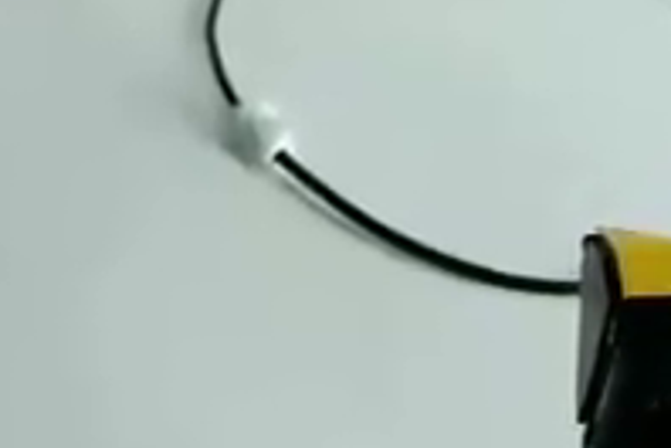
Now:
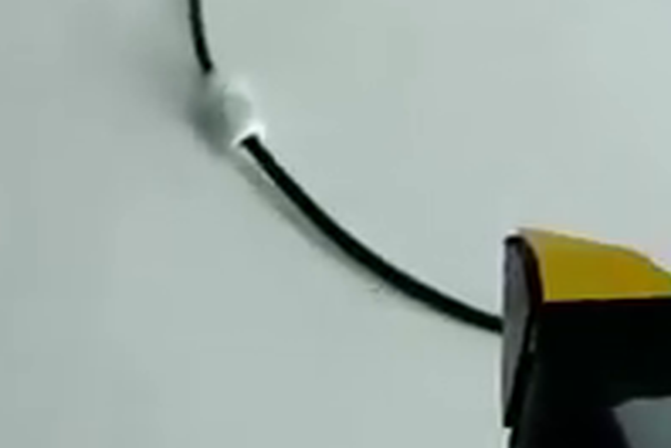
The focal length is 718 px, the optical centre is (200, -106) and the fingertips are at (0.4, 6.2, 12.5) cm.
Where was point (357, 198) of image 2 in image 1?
[385, 197]
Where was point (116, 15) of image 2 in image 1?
[139, 64]
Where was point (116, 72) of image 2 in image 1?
[143, 111]
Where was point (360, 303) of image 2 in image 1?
[399, 284]
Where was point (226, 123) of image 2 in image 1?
[258, 144]
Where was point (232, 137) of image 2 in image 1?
[264, 155]
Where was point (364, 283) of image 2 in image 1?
[403, 266]
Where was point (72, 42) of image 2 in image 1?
[98, 89]
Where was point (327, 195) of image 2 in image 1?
[355, 195]
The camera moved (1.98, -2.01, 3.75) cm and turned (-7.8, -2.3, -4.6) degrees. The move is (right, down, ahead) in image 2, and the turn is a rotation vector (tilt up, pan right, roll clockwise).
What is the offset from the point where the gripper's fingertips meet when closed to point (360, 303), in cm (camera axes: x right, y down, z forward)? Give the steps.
In image 1: (399, 284)
Lens distortion: large, but it mostly cancels out here
With the camera's turn undone = (399, 284) rotated by (7.8, 2.3, 4.6) degrees = (390, 184)
Shift in y = 184 - 303 = -119 px
Pixels from centre = 184 - (-106) = 290 px
Depth = (focal length × move down - pixels from centre × move ahead) / shift = (718 × (-2.01) - 290 × 3.75) / (-119) = (-1443.18 - 1087.5) / (-119) = -2530.68 / (-119) = 21.3 cm
Right of the camera ≈ 5.5 cm
Down from the camera ≈ 14.0 cm
Offset = (right, down, depth) - fingertips = (5.5, 14.0, 21.3) - (0.4, 6.2, 12.5) = (5.1, 7.8, 8.8) cm
Would the fingertips close on that exact spot? no
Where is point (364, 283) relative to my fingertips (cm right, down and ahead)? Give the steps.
In image 1: (403, 266)
Lens distortion: large, but it mostly cancels out here
With the camera's turn undone = (403, 266) rotated by (7.8, 2.3, 4.6) degrees = (396, 168)
Shift in y = 168 - 283 = -115 px
Pixels from centre = 168 - (-106) = 274 px
Depth = (focal length × move down - pixels from centre × move ahead) / shift = (718 × (-2.01) - 274 × 3.75) / (-115) = (-1443.18 - 1027.5) / (-115) = -2470.68 / (-115) = 21.5 cm
Right of the camera ≈ 5.6 cm
Down from the camera ≈ 13.3 cm
Offset = (right, down, depth) - fingertips = (5.6, 13.3, 21.5) - (0.4, 6.2, 12.5) = (5.2, 7.1, 9.0) cm
Would the fingertips close on that exact spot? no
